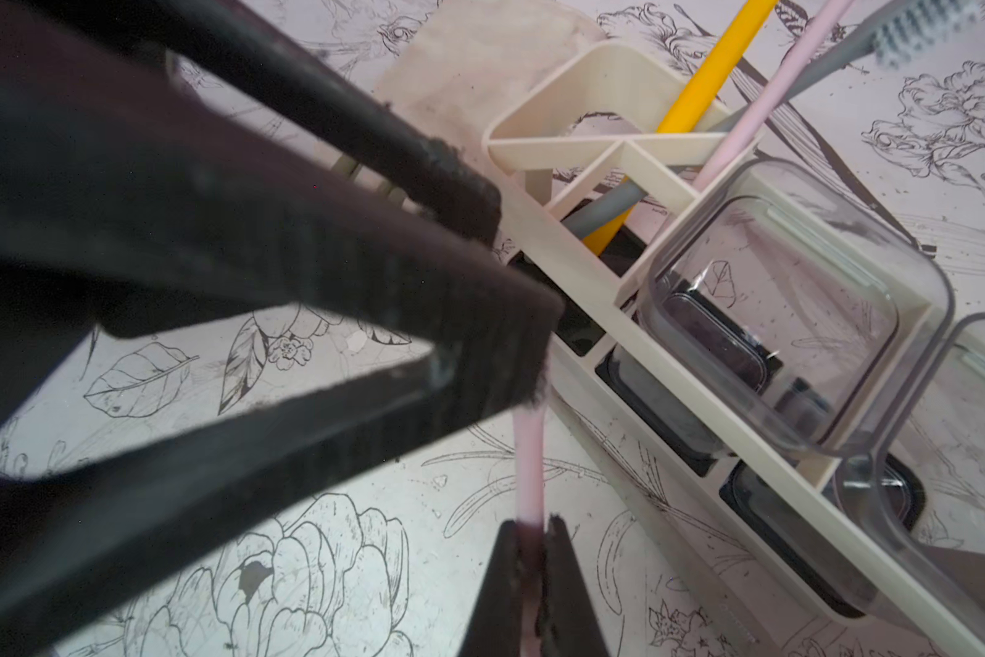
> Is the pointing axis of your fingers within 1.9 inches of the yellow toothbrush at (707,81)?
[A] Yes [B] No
B
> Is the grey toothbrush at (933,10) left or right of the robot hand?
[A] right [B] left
A
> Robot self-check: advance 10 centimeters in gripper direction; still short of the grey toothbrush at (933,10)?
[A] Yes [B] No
B
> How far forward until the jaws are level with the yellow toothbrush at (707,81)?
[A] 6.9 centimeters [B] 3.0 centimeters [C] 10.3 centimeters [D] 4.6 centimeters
C
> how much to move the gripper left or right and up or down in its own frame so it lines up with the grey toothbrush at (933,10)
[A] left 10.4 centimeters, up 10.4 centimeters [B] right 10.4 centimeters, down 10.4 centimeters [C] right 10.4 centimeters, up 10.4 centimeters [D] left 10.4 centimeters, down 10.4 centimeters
C
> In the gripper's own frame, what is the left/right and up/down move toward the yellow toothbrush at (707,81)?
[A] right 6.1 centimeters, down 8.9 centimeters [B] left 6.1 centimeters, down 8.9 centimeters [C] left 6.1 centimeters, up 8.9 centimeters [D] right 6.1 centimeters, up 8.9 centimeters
D
